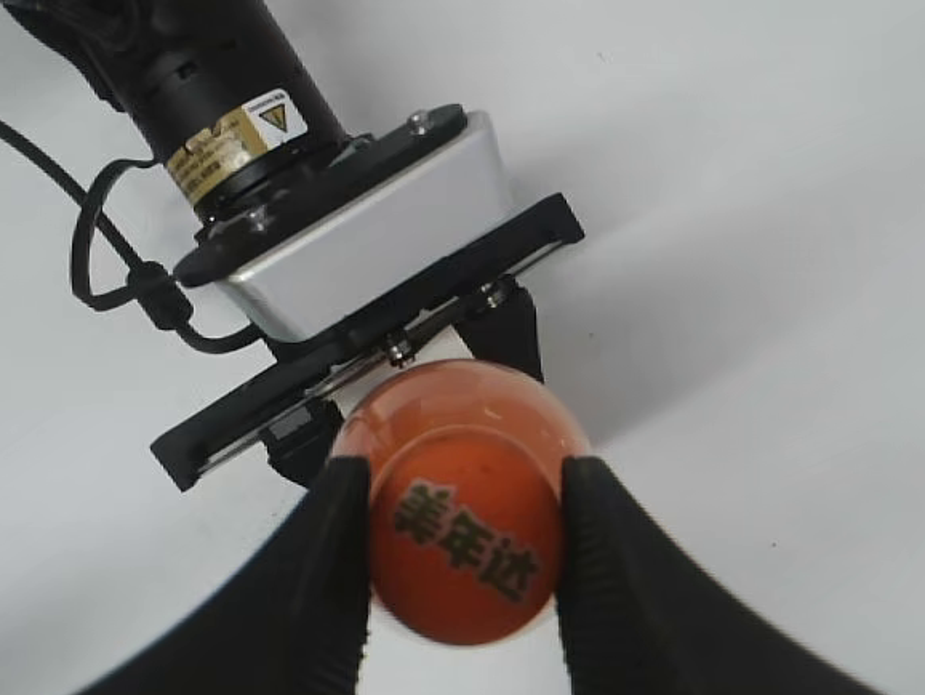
How far do the arm's fingertips sit from the orange cap at (464, 540)? -> 0.012m
